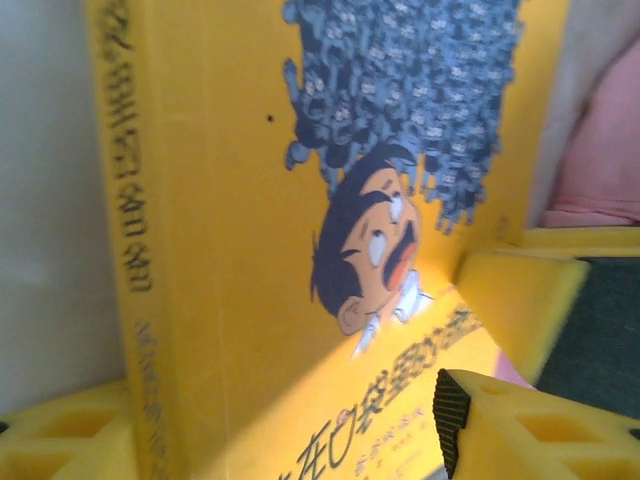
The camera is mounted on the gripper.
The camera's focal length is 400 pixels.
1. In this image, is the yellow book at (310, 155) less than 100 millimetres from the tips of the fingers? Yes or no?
yes
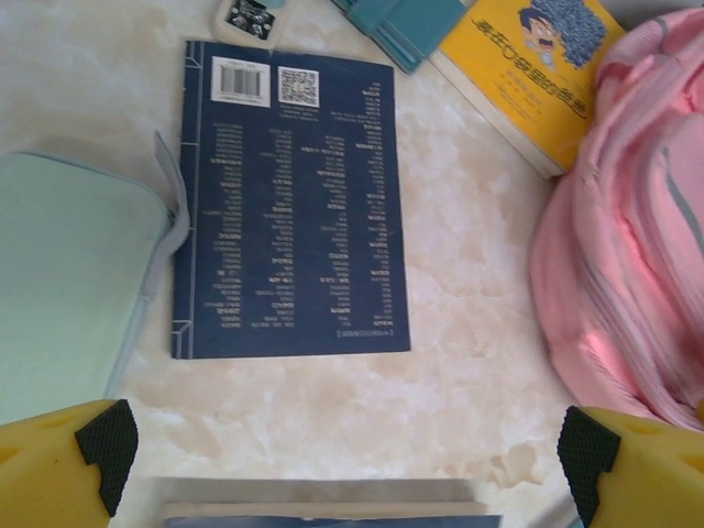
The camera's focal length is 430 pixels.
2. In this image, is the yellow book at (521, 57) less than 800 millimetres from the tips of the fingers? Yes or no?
yes
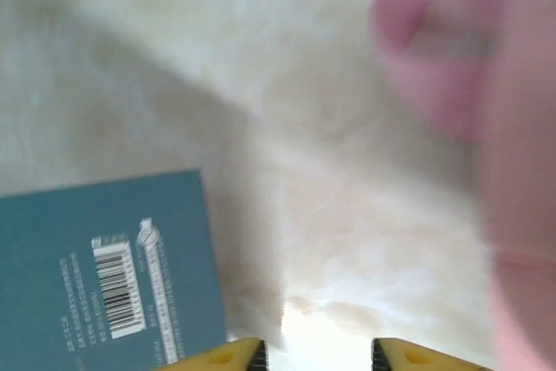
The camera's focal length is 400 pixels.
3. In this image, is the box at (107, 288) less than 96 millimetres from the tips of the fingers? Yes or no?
yes
